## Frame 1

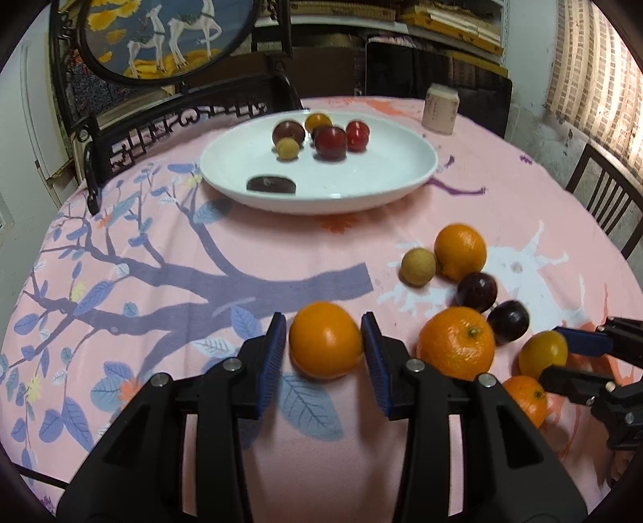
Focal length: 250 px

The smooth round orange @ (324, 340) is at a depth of 10.5 centimeters.
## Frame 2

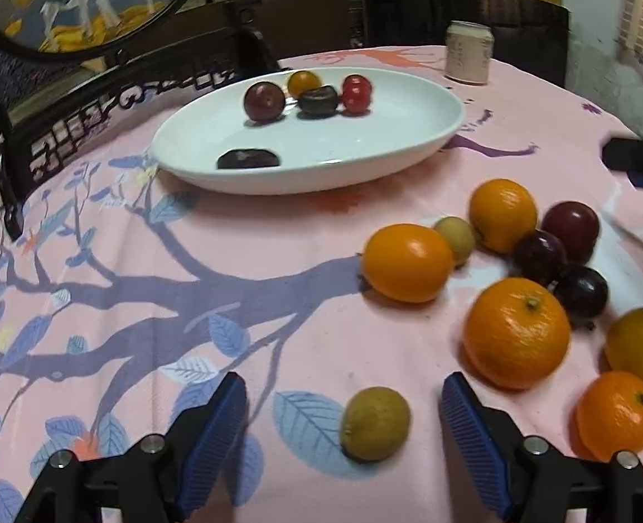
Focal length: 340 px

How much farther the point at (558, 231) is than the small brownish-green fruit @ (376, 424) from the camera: 4.7 centimeters.
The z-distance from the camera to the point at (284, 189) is 18.7 centimeters.
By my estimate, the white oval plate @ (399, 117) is 29.1 centimeters from the camera.
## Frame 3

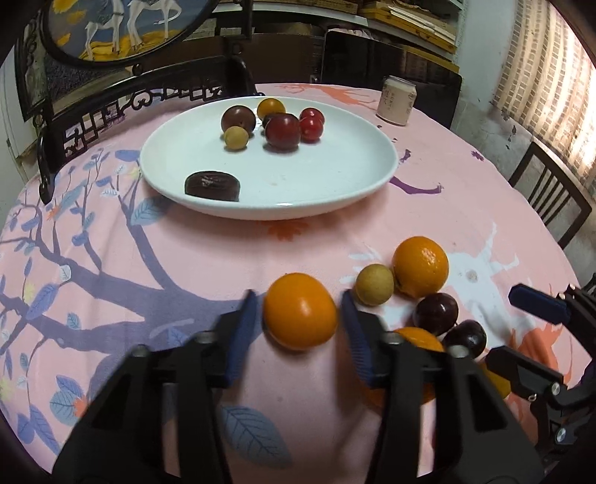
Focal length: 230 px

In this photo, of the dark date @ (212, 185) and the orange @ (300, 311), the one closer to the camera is the orange.
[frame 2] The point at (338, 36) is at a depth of 99.4 centimeters.
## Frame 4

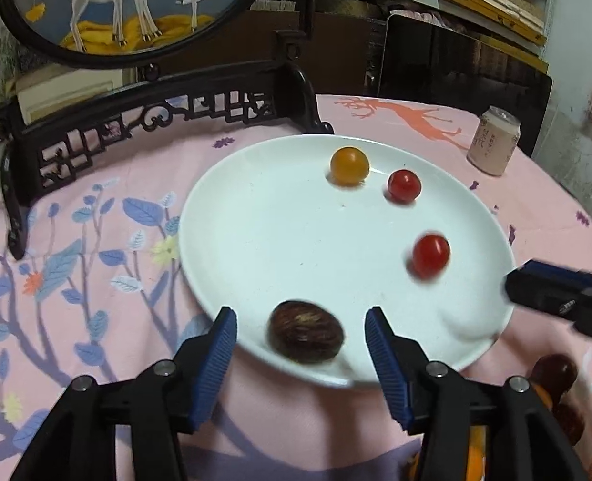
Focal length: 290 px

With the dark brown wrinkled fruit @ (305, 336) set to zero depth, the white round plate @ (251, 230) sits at 8.9 centimeters.
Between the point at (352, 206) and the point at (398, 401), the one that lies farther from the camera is the point at (352, 206).
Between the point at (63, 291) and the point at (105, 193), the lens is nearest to the point at (63, 291).
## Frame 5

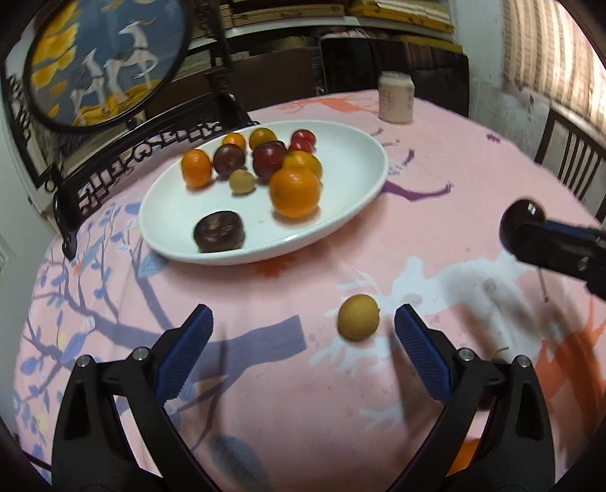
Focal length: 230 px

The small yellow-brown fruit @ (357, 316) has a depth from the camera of 11.6 centimeters.
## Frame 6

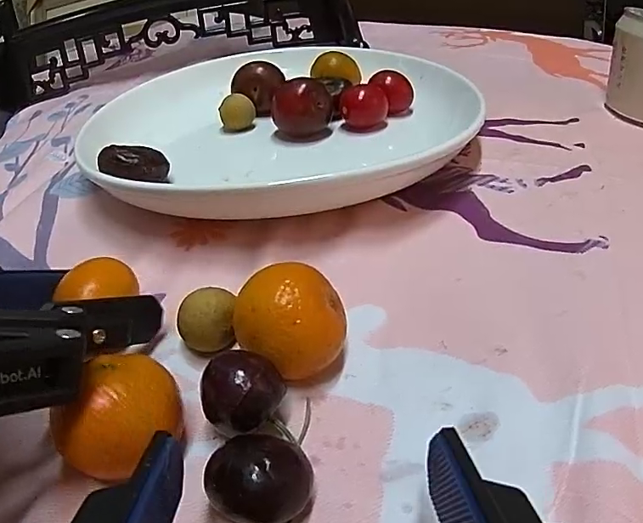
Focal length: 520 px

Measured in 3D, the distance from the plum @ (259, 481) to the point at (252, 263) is 12.4 centimeters.
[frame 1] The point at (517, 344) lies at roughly 12.3 centimeters from the camera.
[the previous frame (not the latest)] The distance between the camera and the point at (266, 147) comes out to 22.0 centimeters.
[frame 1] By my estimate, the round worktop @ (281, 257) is 17.5 centimeters from the camera.
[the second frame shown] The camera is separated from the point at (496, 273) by 16.2 centimeters.
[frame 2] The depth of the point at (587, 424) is 8.8 centimeters.
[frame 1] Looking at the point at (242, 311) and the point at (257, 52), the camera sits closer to the point at (242, 311).
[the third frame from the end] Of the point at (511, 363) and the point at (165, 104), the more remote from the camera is the point at (165, 104).
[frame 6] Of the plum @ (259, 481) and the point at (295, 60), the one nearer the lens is the plum @ (259, 481).
